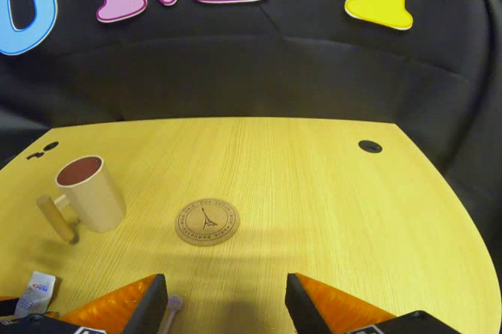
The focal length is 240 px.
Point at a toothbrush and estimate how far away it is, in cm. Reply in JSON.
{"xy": [174, 305], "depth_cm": 21.8}
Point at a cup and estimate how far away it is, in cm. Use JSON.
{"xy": [90, 191], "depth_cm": 28.0}
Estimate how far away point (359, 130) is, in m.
0.497
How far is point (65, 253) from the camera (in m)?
0.280
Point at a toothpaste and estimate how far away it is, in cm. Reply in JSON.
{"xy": [36, 298], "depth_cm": 20.7}
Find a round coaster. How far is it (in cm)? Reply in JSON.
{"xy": [207, 221], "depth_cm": 32.0}
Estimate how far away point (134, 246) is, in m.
0.291
